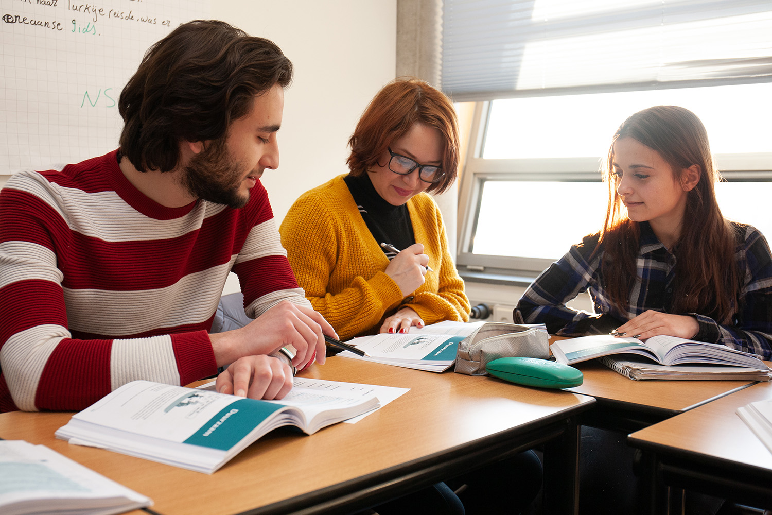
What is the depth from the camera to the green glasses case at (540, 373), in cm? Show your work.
Edge pixels: (485, 365), (583, 379)
Real size across the view ≈ 17.9 cm
Size in the image = sqrt((583 - 485)^2 + (379 - 365)^2) = 99 px
Focal length ≈ 590 px
Depth = focal length * real size / size in the image = 590 * 17.9 / 99 = 106.7 cm
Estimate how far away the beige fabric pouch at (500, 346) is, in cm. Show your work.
Edge pixels: (457, 350), (549, 350)
Real size across the view ≈ 18.7 cm
Size in the image = 549 - 457 = 92 px
Depth = focal length * real size / size in the image = 590 * 18.7 / 92 = 119.9 cm
